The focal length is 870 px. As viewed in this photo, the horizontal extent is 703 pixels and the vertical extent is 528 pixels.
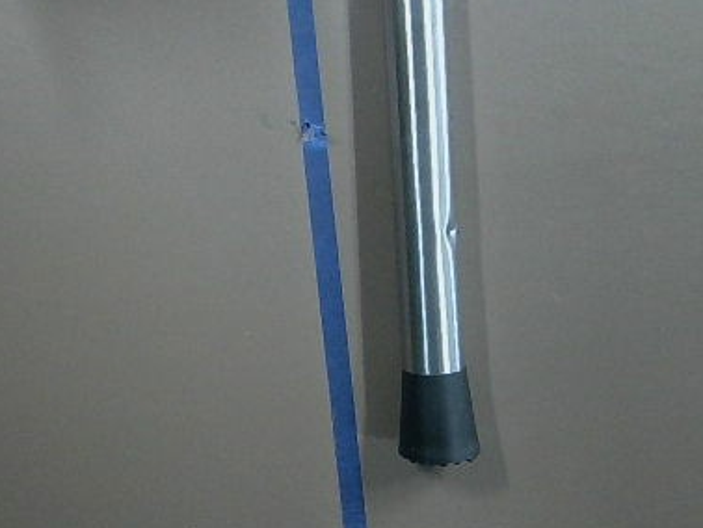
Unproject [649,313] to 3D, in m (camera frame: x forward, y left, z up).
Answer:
(0.375, -0.123, -0.020)

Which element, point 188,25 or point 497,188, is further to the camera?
point 497,188

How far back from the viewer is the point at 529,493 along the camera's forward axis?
1.240 feet

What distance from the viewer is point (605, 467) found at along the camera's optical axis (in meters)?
0.381

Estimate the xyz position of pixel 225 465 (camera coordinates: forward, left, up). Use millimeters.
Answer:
(359, 52, -84)

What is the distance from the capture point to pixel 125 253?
1.125ft

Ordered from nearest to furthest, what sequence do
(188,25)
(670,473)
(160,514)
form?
(188,25)
(160,514)
(670,473)

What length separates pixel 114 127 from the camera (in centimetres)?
33.6

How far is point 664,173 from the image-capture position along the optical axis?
14.51 inches

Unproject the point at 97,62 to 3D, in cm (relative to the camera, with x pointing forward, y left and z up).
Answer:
(33.2, 10.0, 8.0)

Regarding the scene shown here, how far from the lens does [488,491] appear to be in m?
0.375

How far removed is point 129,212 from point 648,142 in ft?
0.699

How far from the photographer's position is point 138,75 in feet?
1.099

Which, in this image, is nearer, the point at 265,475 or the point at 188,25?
the point at 188,25

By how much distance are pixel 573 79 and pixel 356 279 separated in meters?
0.120

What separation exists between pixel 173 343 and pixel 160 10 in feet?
0.440

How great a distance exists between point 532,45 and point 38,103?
19.9cm

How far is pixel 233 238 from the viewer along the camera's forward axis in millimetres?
348

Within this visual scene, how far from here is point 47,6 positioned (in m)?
0.327

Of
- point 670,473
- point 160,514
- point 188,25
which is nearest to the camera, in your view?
point 188,25

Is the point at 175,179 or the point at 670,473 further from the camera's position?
the point at 670,473

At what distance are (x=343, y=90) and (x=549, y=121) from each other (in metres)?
0.085

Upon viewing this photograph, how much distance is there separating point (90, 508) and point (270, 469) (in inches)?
3.01
